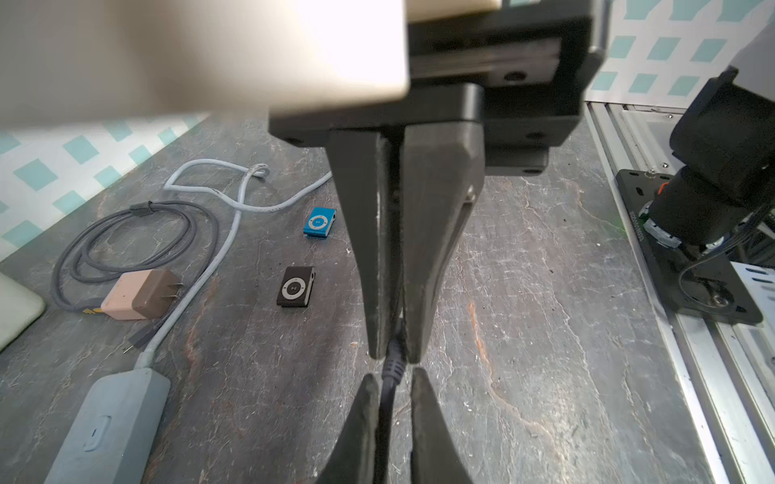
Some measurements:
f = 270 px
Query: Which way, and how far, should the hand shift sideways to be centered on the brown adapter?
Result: Roughly 0.235 metres left for the brown adapter.
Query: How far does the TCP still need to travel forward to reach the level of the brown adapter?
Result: The brown adapter is 0.140 metres ahead.
